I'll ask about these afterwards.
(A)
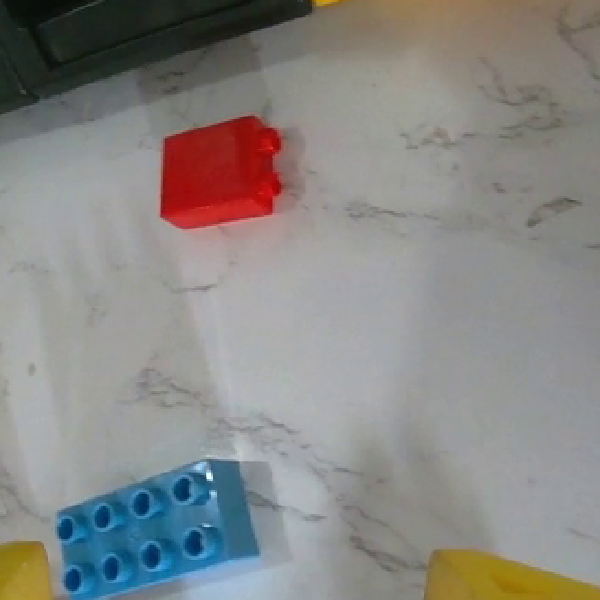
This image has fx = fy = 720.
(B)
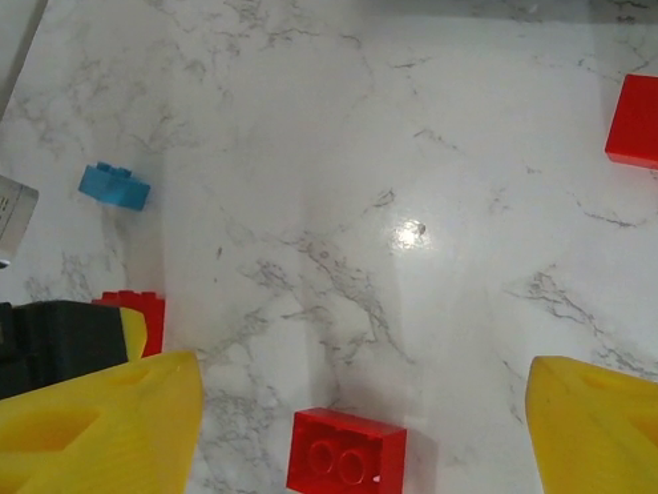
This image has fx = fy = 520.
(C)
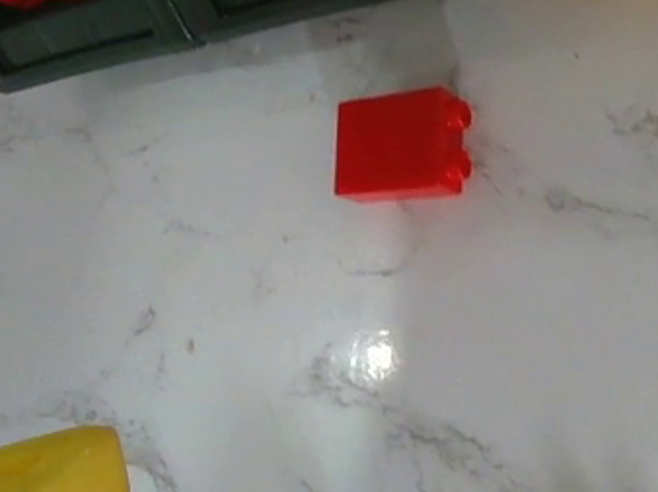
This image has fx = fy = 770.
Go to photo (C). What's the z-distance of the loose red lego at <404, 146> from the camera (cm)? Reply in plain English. Roughly 23.6 centimeters from the viewpoint.
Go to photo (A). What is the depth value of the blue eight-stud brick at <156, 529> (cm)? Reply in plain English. Close to 22.5 centimeters.
